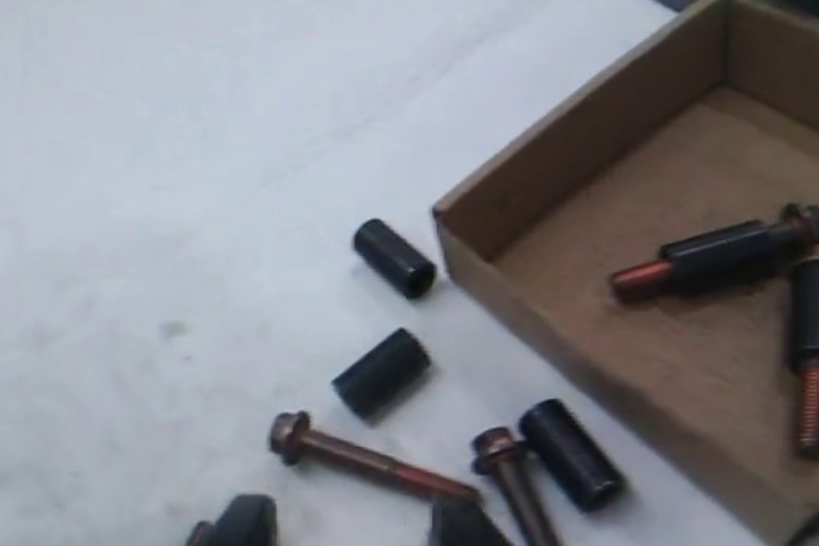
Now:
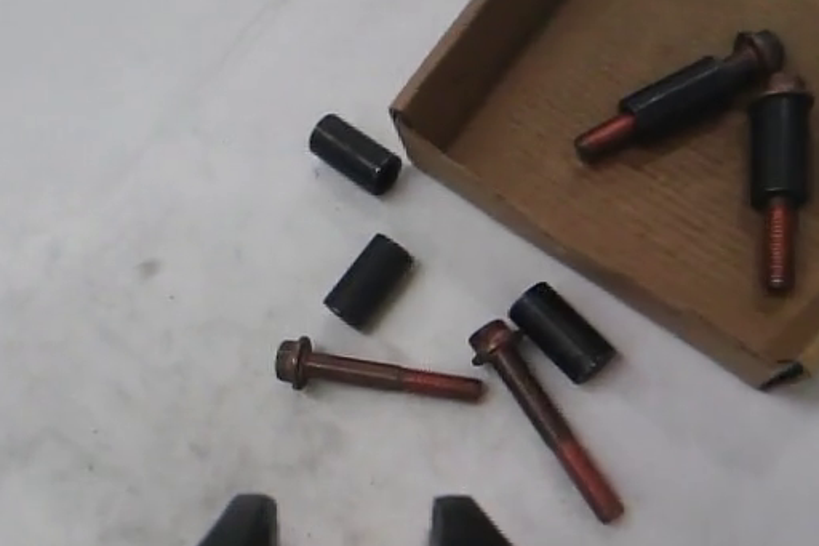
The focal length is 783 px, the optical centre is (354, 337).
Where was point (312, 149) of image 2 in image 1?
[354, 248]
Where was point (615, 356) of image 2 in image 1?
[623, 489]
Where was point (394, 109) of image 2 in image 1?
[436, 210]
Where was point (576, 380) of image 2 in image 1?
[579, 504]
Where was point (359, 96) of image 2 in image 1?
[411, 213]
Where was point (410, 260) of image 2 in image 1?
[427, 361]
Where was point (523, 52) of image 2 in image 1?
[574, 197]
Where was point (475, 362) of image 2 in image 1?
[475, 469]
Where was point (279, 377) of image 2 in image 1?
[271, 448]
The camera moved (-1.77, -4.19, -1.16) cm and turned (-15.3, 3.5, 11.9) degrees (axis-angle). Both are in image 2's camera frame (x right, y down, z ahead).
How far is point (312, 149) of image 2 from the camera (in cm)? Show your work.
In image 1: (354, 248)
Lens distortion: small
With the camera's turn undone = (354, 248) rotated by (15.3, -3.5, -11.9) degrees = (262, 32)
Shift in y = 32 - 149 = -117 px
Pixels from centre = 32 - 337 = -305 px
Depth = (focal length * move down - pixels from centre * move ahead) / shift = (783 * (-4.19) - (-305) * (-1.16)) / (-117) = (-3280.77 - 353.8) / (-117) = -3634.57 / (-117) = 31.1 cm
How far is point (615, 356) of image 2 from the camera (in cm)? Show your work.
In image 1: (623, 489)
Lens distortion: small
With the camera's turn undone = (623, 489) rotated by (15.3, -3.5, -11.9) degrees = (572, 226)
Shift in y = 226 - 356 = -130 px
Pixels from centre = 226 - 337 = -111 px
Depth = (focal length * move down - pixels from centre * move ahead) / shift = (783 * (-4.19) - (-111) * (-1.16)) / (-130) = (-3280.77 - 128.76) / (-130) = -3409.53 / (-130) = 26.2 cm
